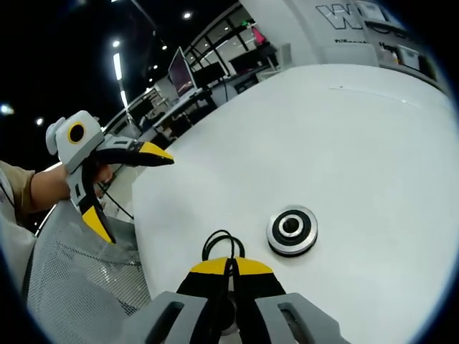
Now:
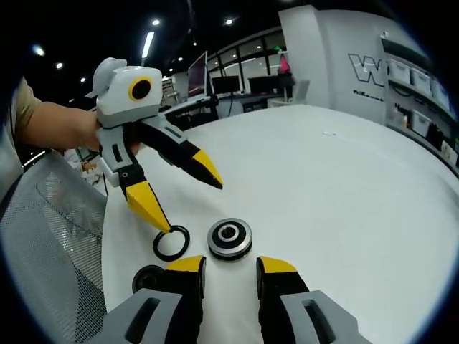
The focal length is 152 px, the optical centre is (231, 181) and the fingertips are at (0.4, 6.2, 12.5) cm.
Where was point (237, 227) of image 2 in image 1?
[300, 217]
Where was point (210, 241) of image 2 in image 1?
[270, 238]
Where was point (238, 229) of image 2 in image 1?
[301, 220]
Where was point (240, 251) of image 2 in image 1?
[307, 246]
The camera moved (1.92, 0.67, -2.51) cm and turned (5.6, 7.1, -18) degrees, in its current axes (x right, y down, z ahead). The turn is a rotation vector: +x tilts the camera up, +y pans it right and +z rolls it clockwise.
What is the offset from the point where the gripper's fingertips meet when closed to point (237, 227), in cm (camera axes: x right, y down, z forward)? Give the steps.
In image 1: (300, 217)
Lens distortion: too large to triangulate
Depth ≈ 14.0 cm
Right of the camera ≈ 0.6 cm
Down from the camera ≈ 4.4 cm
From the fingertips = (right, down, depth) - fingertips = (0.6, 4.4, 14.0) - (0.4, 6.2, 12.5) = (0.2, -1.8, 1.5) cm
Would closing now pinch that exact spot? no
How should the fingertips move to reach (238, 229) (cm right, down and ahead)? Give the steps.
In image 1: (301, 220)
Lens distortion: too large to triangulate
Depth ≈ 13.7 cm
Right of the camera ≈ 0.7 cm
Down from the camera ≈ 4.5 cm
From the fingertips = (right, down, depth) - fingertips = (0.7, 4.5, 13.7) - (0.4, 6.2, 12.5) = (0.3, -1.7, 1.2) cm
Would closing now pinch that exact spot? maybe
